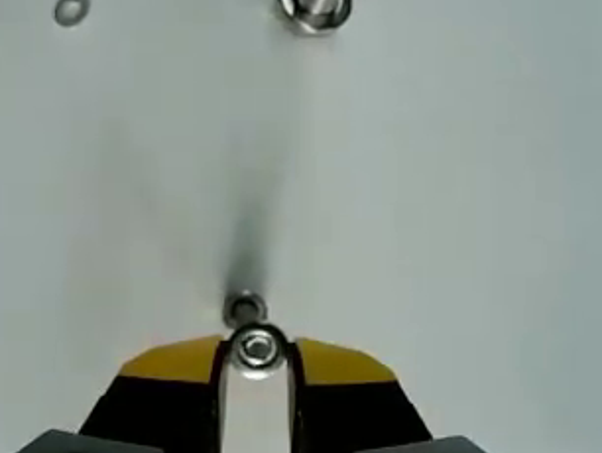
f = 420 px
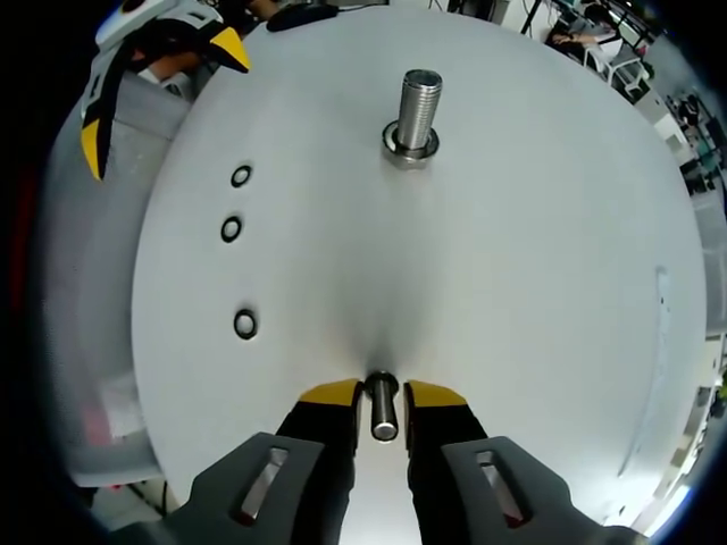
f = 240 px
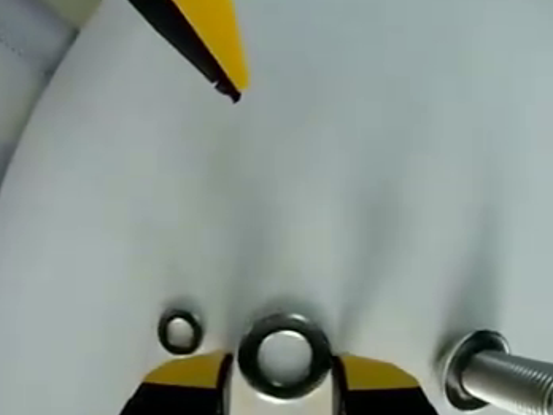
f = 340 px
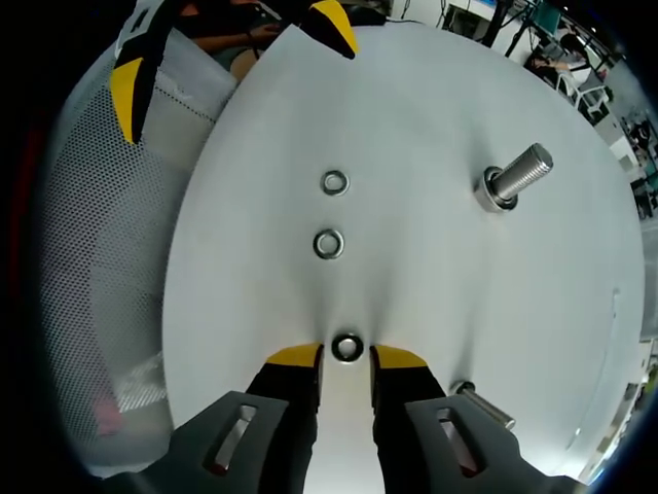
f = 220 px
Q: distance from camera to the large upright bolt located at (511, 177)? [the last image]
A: The large upright bolt located at (511, 177) is at a depth of 101 mm.
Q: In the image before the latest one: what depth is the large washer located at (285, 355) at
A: The large washer located at (285, 355) is at a depth of 121 mm.
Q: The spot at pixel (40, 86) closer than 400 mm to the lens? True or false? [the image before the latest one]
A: true
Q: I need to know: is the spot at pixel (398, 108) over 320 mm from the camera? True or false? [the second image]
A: false
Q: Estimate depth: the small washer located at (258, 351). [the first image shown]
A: The small washer located at (258, 351) is at a depth of 126 mm.
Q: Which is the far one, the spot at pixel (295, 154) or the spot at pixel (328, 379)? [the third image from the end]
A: Comparing the spot at pixel (295, 154) with the spot at pixel (328, 379), the object at greater depth is the spot at pixel (295, 154).
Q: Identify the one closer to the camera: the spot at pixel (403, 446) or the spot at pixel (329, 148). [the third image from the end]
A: When the spot at pixel (403, 446) and the spot at pixel (329, 148) are compared by distance to the camera, the closer is the spot at pixel (403, 446).
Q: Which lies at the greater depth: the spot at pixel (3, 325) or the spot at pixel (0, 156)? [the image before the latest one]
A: From the camera's viewpoint, the farther of the spot at pixel (3, 325) and the spot at pixel (0, 156) is the spot at pixel (0, 156).
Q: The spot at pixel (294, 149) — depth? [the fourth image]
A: The spot at pixel (294, 149) has a depth from the camera of 148 mm.
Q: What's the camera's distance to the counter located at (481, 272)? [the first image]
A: Along the camera's viewing axis, the counter located at (481, 272) is 211 mm out.
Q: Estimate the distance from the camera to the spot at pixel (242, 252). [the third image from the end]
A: As far as I can tell, the spot at pixel (242, 252) is 139 mm from the camera.
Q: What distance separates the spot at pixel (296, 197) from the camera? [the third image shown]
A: Measured from the camera, the spot at pixel (296, 197) is 137 mm away.
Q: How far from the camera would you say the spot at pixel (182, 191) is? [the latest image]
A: The estimated depth of the spot at pixel (182, 191) from the camera is 151 mm.
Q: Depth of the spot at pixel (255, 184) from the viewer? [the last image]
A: The camera depth at the spot at pixel (255, 184) is 144 mm.
